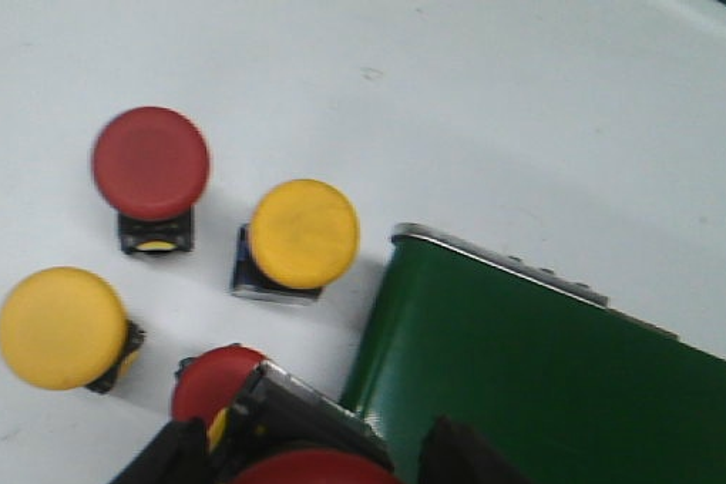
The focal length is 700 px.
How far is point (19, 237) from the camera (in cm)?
29.1
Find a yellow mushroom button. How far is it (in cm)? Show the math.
Pixel: (303, 228)
Edges: (249, 234), (358, 234)
Apparent size = 358 − 249 = 109 px
Actual size ≈ 3.7 cm
Distance from the camera = focal length × actual size ÷ apparent size = 700 × 3.7 ÷ 109 = 23.8 cm
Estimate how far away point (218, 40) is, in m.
0.32
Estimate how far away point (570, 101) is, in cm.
34.6
